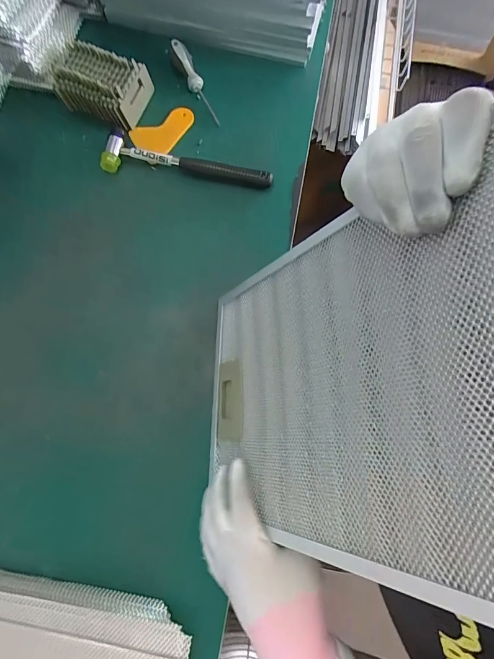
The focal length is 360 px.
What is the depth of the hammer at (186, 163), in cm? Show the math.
Edges: (101, 156), (272, 176)
Real size across the view ≈ 25.2 cm
Size in pixels = √((272 - 101)² + (176 - 156)²) = 172 px
Distance from the camera = focal length × real size / size in pixels = 360 × 25.2 / 172 = 52.7 cm
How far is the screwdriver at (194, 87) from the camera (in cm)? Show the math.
Edges: (175, 39), (217, 125)
Real size across the view ≈ 15.0 cm
Size in pixels = √((217 - 175)² + (125 - 39)²) = 96 px
Distance from the camera = focal length × real size / size in pixels = 360 × 15.0 / 96 = 56.2 cm
